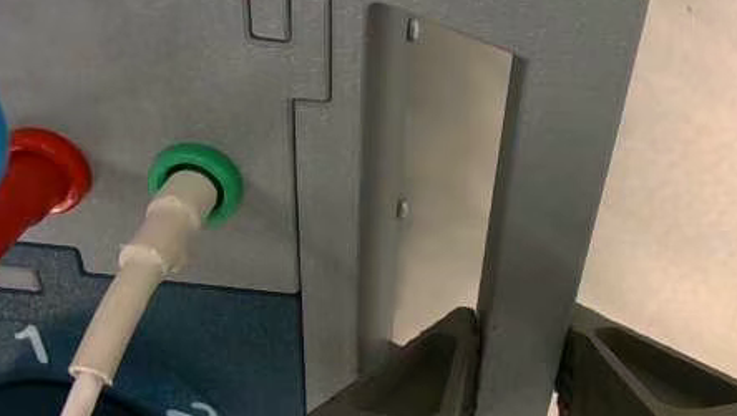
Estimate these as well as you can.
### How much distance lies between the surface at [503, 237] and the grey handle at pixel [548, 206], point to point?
Roughly 9 mm in a straight line.

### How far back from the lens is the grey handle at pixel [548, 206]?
105 mm.

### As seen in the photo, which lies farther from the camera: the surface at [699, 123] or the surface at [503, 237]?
My answer is the surface at [699, 123].

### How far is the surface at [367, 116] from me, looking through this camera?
About 107 mm.

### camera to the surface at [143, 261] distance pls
Around 104 mm.

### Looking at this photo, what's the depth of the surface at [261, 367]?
137 mm or so.

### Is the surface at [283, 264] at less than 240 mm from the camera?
yes

